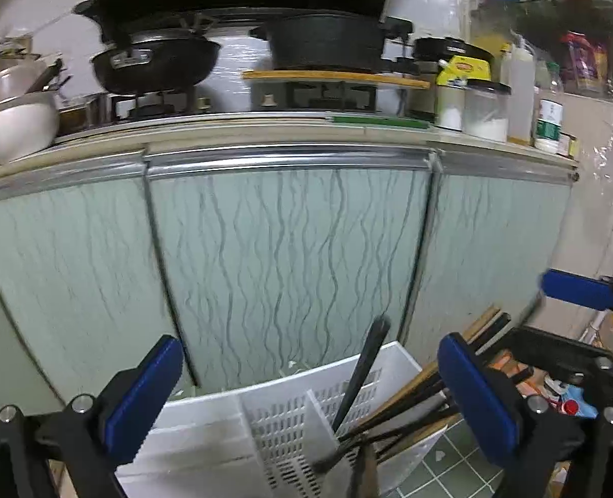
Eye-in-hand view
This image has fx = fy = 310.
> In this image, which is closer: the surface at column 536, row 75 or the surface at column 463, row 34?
the surface at column 536, row 75
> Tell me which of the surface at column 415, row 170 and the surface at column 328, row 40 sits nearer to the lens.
the surface at column 415, row 170
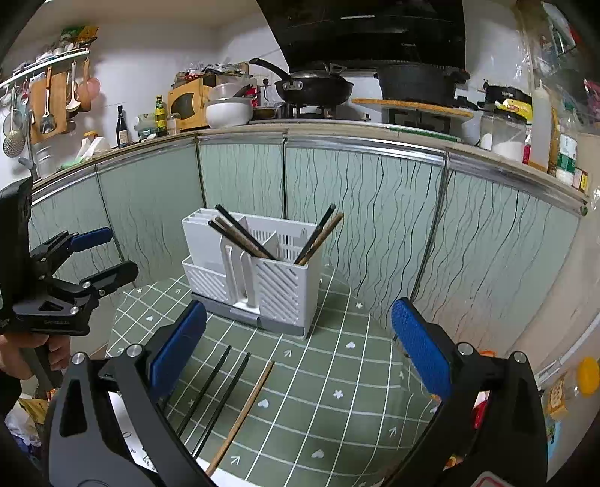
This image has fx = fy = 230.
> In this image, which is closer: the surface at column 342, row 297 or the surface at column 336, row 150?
the surface at column 342, row 297
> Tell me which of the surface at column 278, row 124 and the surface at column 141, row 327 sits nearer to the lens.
the surface at column 141, row 327
